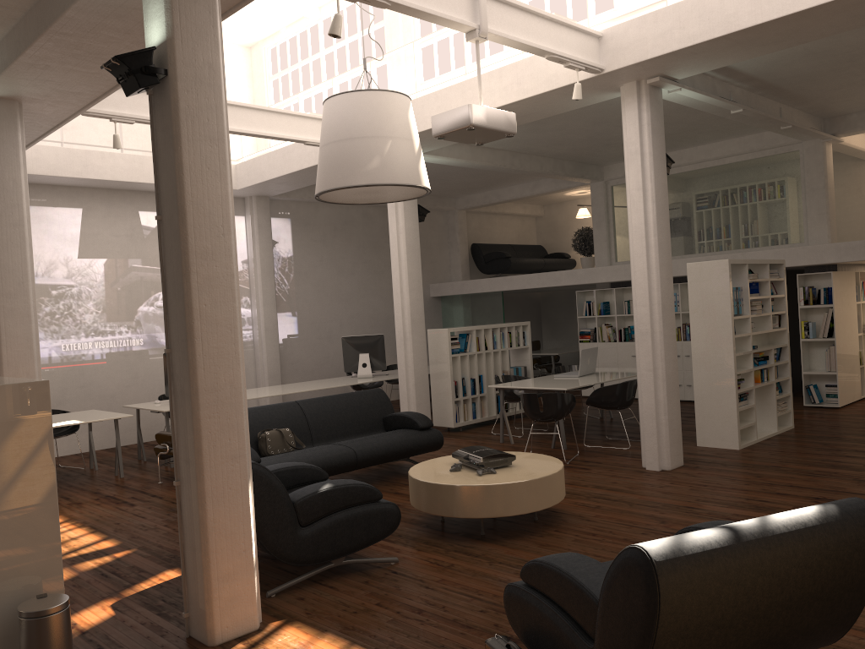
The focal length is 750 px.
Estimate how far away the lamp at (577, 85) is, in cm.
885.0
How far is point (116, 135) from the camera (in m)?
9.761
